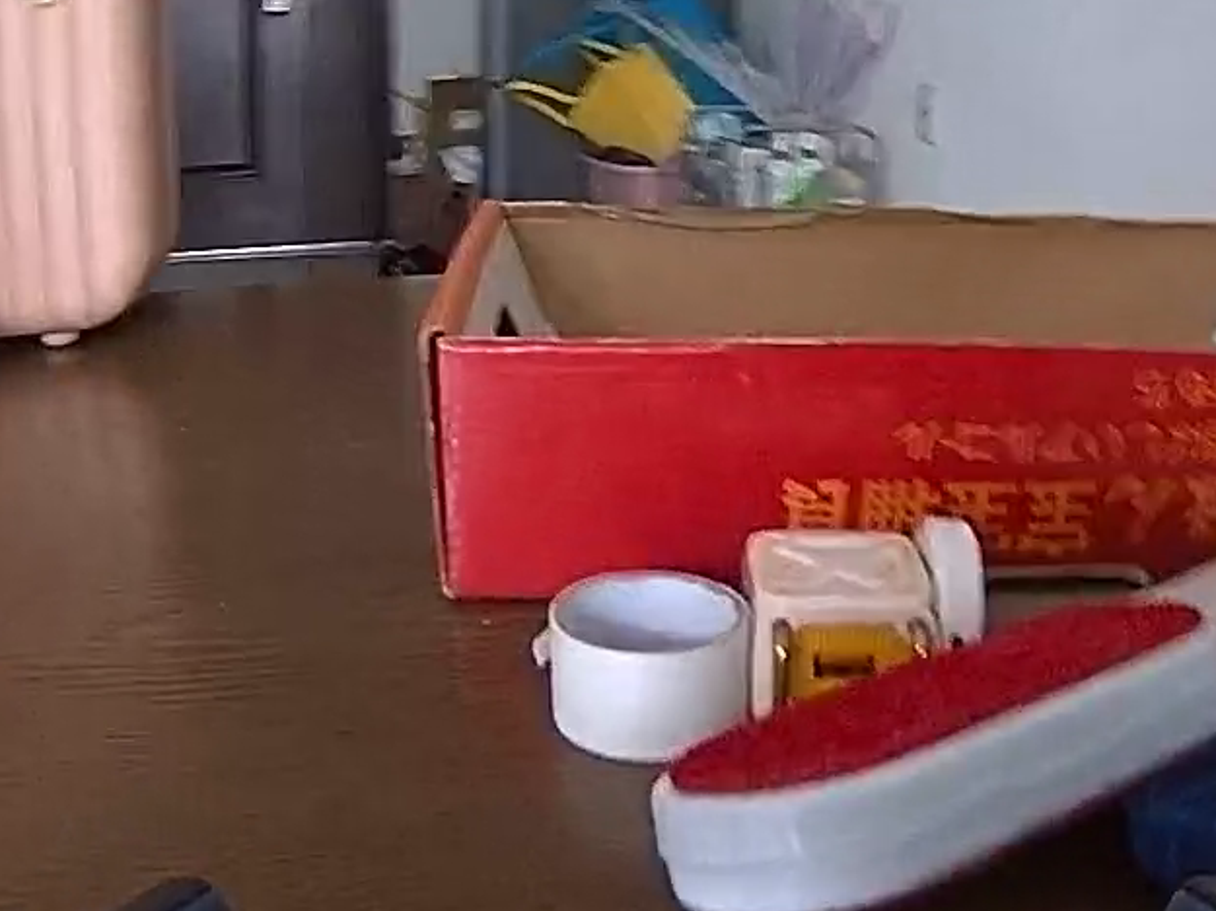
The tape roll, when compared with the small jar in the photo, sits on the left.
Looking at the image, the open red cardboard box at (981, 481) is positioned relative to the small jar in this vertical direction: up.
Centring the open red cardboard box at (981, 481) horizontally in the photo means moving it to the left.
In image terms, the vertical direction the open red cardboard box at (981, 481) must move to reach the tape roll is down.
